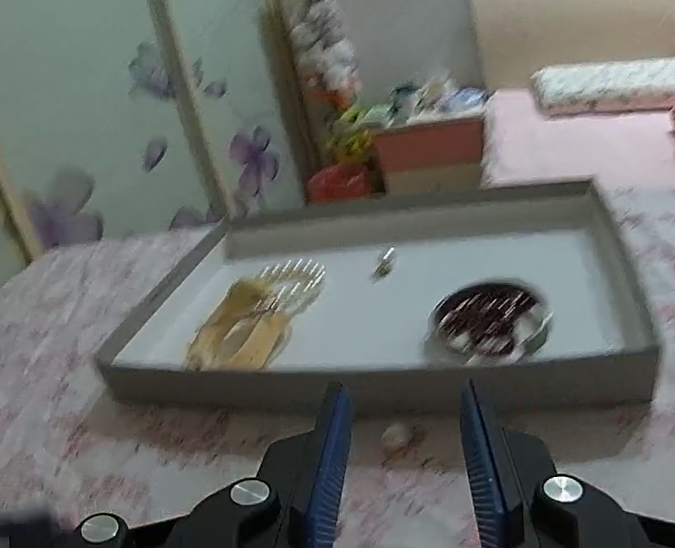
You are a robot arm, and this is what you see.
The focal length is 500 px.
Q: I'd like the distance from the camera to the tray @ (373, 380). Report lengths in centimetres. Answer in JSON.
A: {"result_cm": 22.6}
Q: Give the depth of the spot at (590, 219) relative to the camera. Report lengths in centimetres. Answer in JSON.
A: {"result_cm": 33.9}
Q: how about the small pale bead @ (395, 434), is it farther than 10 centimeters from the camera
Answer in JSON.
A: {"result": true}
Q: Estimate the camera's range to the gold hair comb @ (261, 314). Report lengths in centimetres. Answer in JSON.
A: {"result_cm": 30.3}
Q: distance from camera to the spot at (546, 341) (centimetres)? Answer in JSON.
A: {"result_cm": 25.2}
